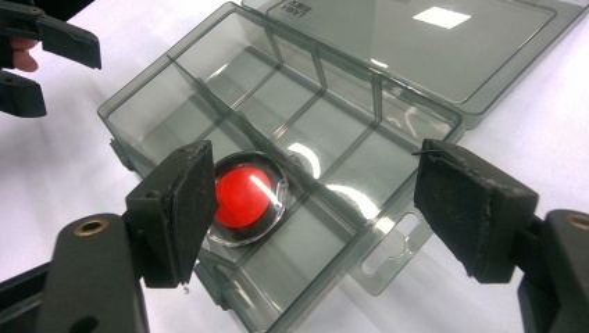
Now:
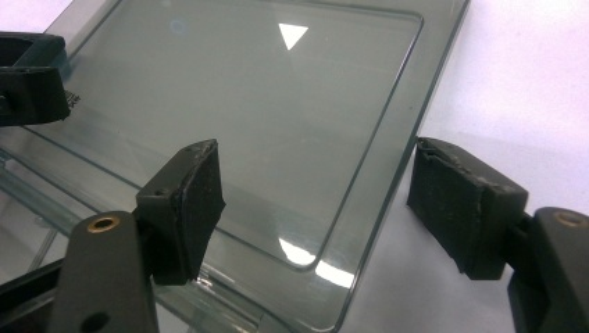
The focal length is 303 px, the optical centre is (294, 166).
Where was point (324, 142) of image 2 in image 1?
[466, 68]
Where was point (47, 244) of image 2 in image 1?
[254, 87]
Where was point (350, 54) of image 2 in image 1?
[497, 27]
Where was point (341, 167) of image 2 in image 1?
[474, 82]
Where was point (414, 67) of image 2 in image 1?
[540, 40]
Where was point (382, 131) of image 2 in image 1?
[508, 68]
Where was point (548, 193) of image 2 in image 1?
out of view
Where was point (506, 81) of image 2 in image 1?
out of view
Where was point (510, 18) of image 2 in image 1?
out of view
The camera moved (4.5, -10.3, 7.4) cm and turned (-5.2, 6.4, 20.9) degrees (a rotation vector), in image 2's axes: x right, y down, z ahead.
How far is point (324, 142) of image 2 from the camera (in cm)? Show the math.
Match in image 1: (466, 68)
Lens distortion: small
Corrected for the turn = (466, 68) rotated by (5.2, -6.4, -20.9) degrees = (381, -7)
Parallax in y = -7 - 142 = -149 px
Pixels from centre = -7 - 166 = -173 px
Depth = (focal length × move down - pixels from centre × move ahead) / parallax = (303 × (-10.3) - (-173) × 7.4) / (-149) = (-3120.9 - (-1280.2)) / (-149) = -1840.7 / (-149) = 12.4 cm
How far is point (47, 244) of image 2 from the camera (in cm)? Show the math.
Match in image 1: (254, 87)
Lens distortion: small
Corrected for the turn = (254, 87) rotated by (5.2, -6.4, -20.9) degrees = (186, 82)
Parallax in y = 82 - 244 = -162 px
Pixels from centre = 82 - 166 = -84 px
Depth = (focal length × move down - pixels from centre × move ahead) / parallax = (303 × (-10.3) - (-84) × 7.4) / (-162) = (-3120.9 - (-621.6)) / (-162) = -2499.3 / (-162) = 15.4 cm
